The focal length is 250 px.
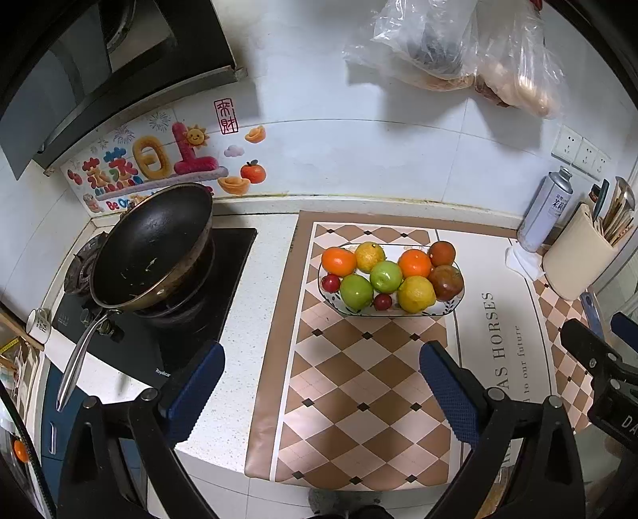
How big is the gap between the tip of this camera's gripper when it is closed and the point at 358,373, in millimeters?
269

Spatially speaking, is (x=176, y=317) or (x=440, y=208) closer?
(x=176, y=317)

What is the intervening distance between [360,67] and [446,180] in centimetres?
30.8

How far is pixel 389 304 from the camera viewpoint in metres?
0.399

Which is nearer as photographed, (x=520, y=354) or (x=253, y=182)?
(x=520, y=354)

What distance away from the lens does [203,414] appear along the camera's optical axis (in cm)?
32.2

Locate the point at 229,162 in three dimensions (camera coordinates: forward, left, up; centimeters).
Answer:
(50.0, 21.0, 25.0)

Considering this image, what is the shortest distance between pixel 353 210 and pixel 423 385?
1.352 ft

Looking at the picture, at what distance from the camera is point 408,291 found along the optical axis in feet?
1.222

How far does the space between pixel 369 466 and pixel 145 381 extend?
42.3 cm

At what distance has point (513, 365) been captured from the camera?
0.325 metres

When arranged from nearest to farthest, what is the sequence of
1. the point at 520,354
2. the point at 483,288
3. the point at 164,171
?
the point at 520,354
the point at 483,288
the point at 164,171

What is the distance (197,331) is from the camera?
41.2 centimetres

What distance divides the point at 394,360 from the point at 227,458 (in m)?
0.317

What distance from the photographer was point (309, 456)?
283 millimetres

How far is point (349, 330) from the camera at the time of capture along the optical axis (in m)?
0.406

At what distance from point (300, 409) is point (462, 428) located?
0.318 m

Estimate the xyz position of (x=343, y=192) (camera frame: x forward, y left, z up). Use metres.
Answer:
(0.549, -0.054, 0.182)

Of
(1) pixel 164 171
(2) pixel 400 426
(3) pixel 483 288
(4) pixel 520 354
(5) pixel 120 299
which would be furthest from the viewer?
(1) pixel 164 171

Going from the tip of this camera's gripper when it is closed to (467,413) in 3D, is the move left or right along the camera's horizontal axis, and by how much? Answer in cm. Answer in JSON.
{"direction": "right", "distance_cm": 5.2}

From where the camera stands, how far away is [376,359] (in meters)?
0.371

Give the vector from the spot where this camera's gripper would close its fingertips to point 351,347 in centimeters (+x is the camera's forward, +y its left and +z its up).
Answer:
(25.7, -5.2, -9.1)

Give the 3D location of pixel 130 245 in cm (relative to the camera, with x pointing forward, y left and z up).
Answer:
(44.4, 44.7, 5.8)

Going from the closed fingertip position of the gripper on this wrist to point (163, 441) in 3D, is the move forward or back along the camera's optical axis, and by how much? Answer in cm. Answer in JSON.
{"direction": "back", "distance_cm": 8.5}

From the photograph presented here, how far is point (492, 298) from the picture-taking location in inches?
16.24

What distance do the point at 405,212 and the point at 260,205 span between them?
1.172 feet
